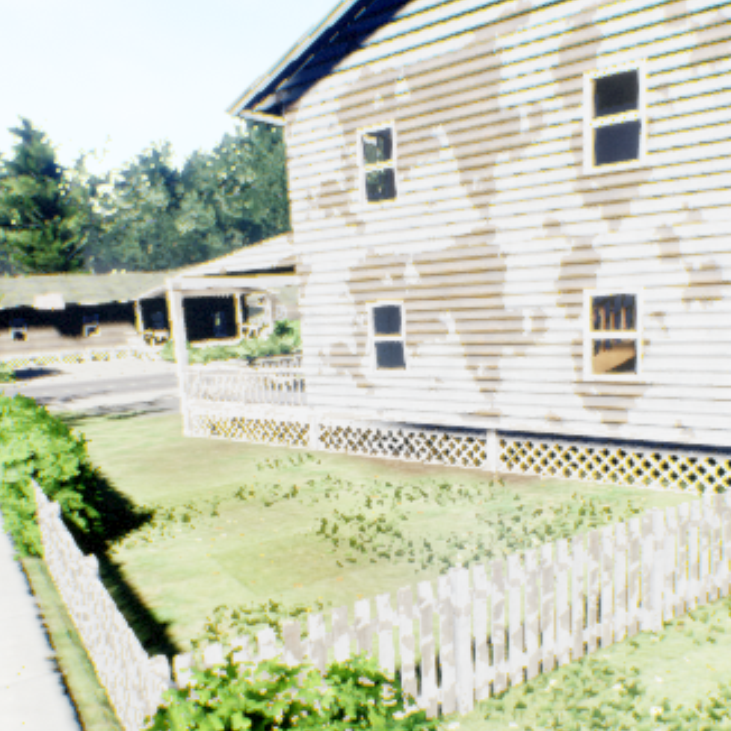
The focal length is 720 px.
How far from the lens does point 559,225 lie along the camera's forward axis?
13.0 meters

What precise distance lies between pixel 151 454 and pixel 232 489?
16.7 ft

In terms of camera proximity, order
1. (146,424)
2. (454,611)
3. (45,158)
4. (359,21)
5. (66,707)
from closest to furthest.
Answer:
(454,611) → (66,707) → (359,21) → (146,424) → (45,158)

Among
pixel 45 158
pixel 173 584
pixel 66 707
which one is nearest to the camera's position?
pixel 66 707

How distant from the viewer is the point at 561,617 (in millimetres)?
6376

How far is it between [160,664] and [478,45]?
12.4 meters

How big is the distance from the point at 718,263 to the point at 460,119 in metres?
5.50

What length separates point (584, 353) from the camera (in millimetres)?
12833

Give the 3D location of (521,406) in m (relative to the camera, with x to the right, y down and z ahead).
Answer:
(3.03, 0.85, 13.75)

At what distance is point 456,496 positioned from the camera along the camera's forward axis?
12.7m

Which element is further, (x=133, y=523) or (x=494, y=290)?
(x=494, y=290)

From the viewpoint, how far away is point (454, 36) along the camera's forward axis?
1399 cm

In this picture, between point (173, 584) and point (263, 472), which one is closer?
point (173, 584)

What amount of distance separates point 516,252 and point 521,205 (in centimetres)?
83

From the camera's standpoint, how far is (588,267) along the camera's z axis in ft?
41.6

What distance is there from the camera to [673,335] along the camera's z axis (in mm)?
11814

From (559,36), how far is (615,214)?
123 inches

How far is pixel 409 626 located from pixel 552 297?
8858mm

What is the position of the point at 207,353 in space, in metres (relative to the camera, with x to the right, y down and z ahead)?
(-10.18, -0.55, 47.48)

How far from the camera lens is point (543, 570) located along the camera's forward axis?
6.23 metres

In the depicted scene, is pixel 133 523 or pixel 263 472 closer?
pixel 133 523

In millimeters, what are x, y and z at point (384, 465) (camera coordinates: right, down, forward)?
(439, 2237, 15509)

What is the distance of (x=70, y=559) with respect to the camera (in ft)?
24.9
